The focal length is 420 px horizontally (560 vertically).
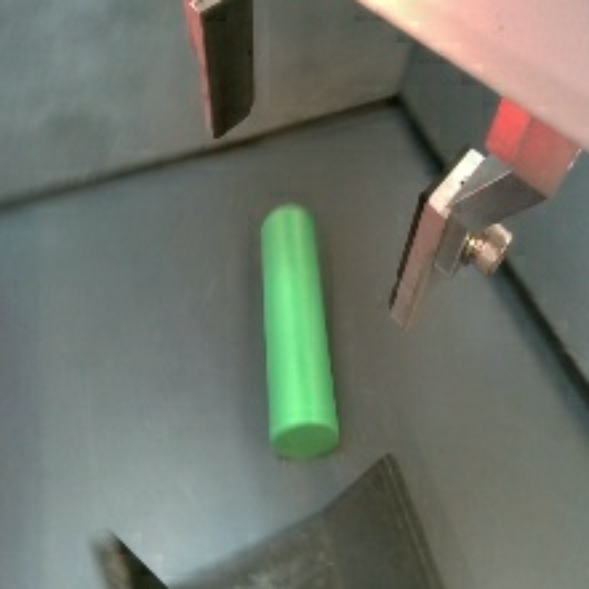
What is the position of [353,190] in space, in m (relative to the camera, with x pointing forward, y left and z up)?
(0.296, -0.041, 0.055)

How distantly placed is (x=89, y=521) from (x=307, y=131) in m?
0.242

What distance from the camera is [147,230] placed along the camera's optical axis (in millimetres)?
275

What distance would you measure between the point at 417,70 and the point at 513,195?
0.261 metres

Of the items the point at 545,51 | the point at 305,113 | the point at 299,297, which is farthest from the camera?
the point at 305,113

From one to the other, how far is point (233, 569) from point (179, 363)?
0.286ft

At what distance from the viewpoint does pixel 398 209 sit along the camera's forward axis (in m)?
0.289

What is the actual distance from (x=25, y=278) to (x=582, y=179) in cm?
33.5

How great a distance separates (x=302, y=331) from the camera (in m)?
0.206

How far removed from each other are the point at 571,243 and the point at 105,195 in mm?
295

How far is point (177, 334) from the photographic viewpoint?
0.240 meters

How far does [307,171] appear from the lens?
30.3cm

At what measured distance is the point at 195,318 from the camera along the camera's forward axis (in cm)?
24.5

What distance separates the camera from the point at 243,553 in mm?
183

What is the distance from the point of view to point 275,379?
199 millimetres

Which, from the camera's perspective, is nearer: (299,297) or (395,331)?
(299,297)

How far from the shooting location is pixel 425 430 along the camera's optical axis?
0.714 feet

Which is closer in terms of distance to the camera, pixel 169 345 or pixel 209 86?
pixel 209 86

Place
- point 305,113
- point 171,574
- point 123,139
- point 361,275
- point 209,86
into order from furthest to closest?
1. point 305,113
2. point 123,139
3. point 361,275
4. point 171,574
5. point 209,86

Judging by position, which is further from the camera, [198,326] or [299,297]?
[198,326]

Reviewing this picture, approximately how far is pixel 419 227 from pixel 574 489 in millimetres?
164

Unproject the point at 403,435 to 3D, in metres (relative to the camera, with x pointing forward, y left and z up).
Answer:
(0.216, -0.056, -0.054)

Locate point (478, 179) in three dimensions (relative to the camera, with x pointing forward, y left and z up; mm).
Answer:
(100, -44, 21)
